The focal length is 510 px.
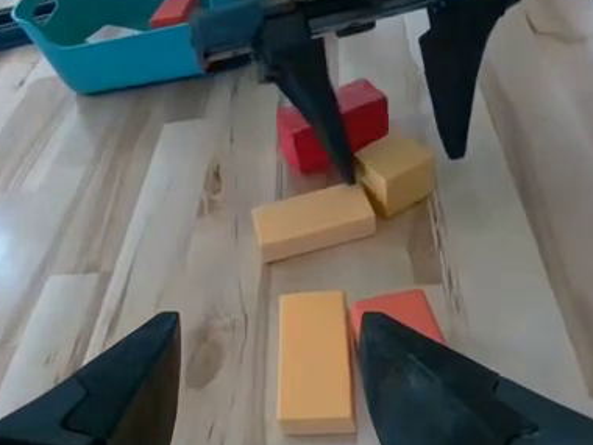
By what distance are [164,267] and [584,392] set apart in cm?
20.1

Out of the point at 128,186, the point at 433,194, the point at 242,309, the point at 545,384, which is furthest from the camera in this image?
the point at 128,186

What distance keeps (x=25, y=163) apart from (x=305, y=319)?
0.281 m

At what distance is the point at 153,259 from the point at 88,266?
1.66 inches

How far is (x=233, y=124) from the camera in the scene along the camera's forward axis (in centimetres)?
36.5

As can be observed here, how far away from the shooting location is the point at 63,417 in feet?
0.190

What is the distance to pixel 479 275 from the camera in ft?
0.803

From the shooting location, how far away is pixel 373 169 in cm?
26.4

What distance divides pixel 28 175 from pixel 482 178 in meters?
0.313

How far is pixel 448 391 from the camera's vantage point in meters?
0.074

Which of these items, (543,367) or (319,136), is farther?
(319,136)

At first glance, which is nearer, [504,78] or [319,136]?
[319,136]

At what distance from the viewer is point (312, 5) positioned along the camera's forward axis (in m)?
0.246

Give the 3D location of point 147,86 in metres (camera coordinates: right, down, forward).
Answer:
(-0.128, -0.116, 0.425)

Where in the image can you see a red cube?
[367,113]

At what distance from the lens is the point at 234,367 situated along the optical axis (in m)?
0.229

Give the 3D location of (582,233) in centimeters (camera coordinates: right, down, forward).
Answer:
(13.2, 0.6, 25.3)

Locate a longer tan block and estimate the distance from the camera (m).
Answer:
(312, 222), 0.264 m

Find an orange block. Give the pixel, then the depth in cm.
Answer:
[316, 359], 20.9 cm

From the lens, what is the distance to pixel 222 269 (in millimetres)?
271
